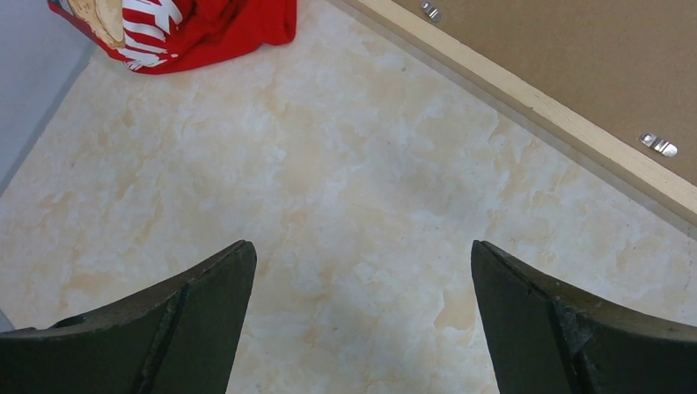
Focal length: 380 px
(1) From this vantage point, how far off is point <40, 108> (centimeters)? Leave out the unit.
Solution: 43.9
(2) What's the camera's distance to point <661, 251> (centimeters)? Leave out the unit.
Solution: 25.3
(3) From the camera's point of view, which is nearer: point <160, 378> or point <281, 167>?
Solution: point <160, 378>
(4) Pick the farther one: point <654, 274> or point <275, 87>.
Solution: point <275, 87>
